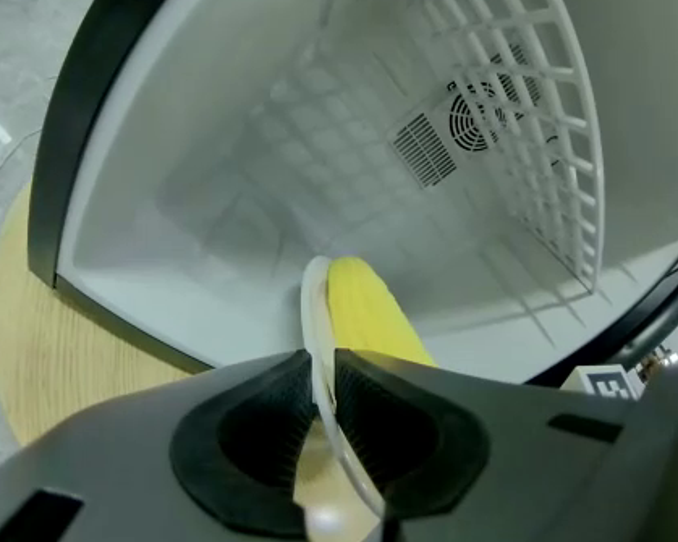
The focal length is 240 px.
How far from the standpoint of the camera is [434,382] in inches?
2.78

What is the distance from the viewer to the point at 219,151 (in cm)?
22.5

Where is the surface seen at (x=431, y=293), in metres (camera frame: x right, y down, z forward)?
(0.142, 0.037, 0.372)

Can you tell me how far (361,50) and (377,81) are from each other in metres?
0.04

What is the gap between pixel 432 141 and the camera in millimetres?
256

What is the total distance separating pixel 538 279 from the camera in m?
0.27

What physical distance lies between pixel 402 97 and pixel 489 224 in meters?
0.23

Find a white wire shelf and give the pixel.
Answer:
(526, 65)

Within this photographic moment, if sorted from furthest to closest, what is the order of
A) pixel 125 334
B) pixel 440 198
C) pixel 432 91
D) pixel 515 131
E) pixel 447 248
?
pixel 447 248, pixel 440 198, pixel 432 91, pixel 515 131, pixel 125 334

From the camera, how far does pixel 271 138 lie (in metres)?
0.23

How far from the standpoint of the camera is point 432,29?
0.482ft

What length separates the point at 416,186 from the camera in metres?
0.29

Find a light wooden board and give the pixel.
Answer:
(55, 338)

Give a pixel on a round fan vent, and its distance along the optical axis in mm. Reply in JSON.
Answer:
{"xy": [478, 120], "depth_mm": 219}

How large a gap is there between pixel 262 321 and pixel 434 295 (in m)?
0.28

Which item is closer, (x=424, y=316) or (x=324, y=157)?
(x=324, y=157)

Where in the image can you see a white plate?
(316, 326)

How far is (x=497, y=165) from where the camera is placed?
0.26m

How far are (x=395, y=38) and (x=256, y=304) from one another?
0.28m

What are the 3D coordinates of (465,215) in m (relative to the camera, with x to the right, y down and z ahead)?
(0.182, -0.075, 0.327)

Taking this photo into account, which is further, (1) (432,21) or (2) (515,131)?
(2) (515,131)
